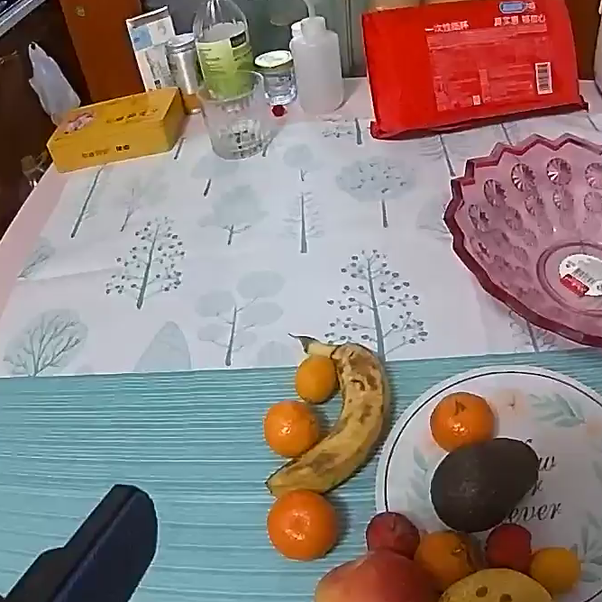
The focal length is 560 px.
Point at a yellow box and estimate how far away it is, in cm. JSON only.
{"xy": [141, 123], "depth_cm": 63.2}
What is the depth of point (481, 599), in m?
0.267
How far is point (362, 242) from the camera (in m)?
0.535
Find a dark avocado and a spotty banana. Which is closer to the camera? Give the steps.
Dark avocado: at (487, 478), depth ≈ 33.0 cm
Spotty banana: at (337, 457), depth ≈ 36.6 cm
Depths: 33.0 < 36.6
Answer: dark avocado
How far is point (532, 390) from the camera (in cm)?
42.7
